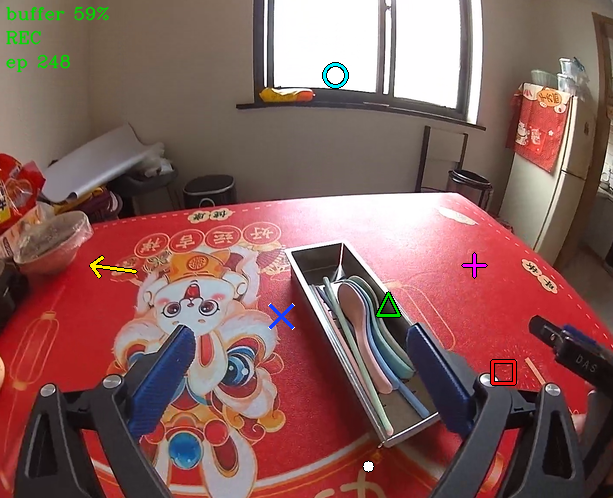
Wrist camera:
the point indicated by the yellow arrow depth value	15 inches
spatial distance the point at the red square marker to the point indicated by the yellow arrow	27 inches
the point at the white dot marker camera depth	7 inches
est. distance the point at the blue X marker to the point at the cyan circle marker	53 inches
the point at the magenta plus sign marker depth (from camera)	17 inches
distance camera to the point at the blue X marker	13 inches
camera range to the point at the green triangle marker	12 inches
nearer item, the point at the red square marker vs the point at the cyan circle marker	The point at the red square marker
